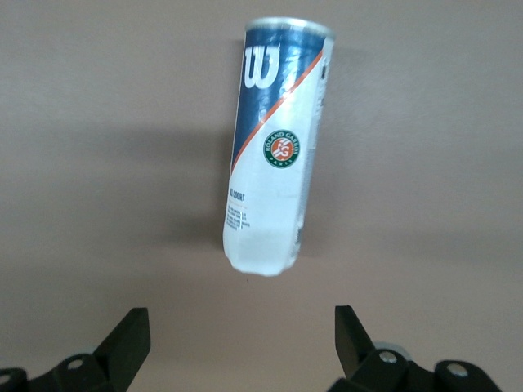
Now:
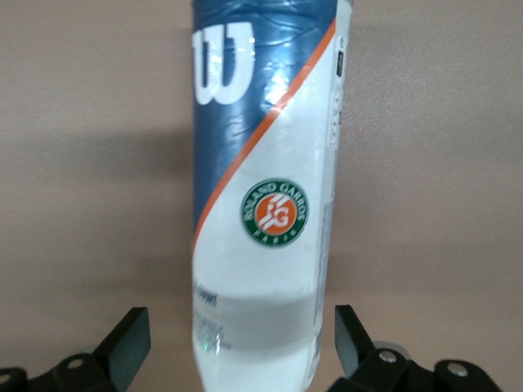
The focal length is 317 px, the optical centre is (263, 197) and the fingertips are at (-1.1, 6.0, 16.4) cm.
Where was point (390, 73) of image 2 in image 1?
[359, 79]
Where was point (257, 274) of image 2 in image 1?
[269, 182]
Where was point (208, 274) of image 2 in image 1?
[241, 182]
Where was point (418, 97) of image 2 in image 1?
[376, 95]
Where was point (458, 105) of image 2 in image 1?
[400, 102]
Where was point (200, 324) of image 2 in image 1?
[231, 216]
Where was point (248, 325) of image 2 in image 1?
[261, 212]
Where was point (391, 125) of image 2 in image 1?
[357, 111]
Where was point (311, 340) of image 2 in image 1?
[295, 229]
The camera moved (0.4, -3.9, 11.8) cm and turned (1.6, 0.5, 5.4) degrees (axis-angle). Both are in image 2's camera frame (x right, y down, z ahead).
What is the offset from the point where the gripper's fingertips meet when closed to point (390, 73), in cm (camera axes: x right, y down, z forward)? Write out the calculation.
In image 1: (359, 79)
Lens distortion: small
With the camera's turn undone = (359, 79) rotated by (-1.6, -0.5, -5.4) degrees = (344, 81)
Disparity in x = 344 - 390 = -46 px
Pixels from centre = 344 - 263 = 81 px
Depth = (focal length * move right - pixels from centre * move ahead) / disparity = (317 * 0.4 - 81 * 11.8) / (-46) = (126.8 - 955.8) / (-46) = -829 / (-46) = 18.0 cm
Right of the camera = (x - centre x) * depth / focal length = (390 - 263) * 18.0 / 317 = 7.2 cm
Down from the camera = (y - centre y) * depth / focal length = (73 - 197) * 18.0 / 317 = -7.0 cm
Offset = (right, down, depth) - fingertips = (7.2, -7.0, 18.0) - (-1.1, 6.0, 16.4) = (8.3, -13.0, 1.6) cm
Between the fingers? no
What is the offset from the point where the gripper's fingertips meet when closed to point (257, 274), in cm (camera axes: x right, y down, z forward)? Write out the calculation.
In image 1: (269, 182)
Lens distortion: small
With the camera's turn undone = (269, 182) rotated by (-1.6, -0.5, -5.4) degrees = (265, 190)
Disparity in y = 190 - 274 = -84 px
Pixels from centre = 190 - 197 = -7 px
Depth = (focal length * move down - pixels from centre * move ahead) / disparity = (317 * (-3.9) - (-7) * 11.8) / (-84) = (-1236.3 - (-82.6)) / (-84) = -1153.7 / (-84) = 13.7 cm
Right of the camera = (x - centre x) * depth / focal length = (257 - 263) * 13.7 / 317 = -0.3 cm
Down from the camera = (y - centre y) * depth / focal length = (274 - 197) * 13.7 / 317 = 3.3 cm
Offset = (right, down, depth) - fingertips = (-0.3, 3.3, 13.7) - (-1.1, 6.0, 16.4) = (0.8, -2.7, -2.7) cm
Between the fingers? no
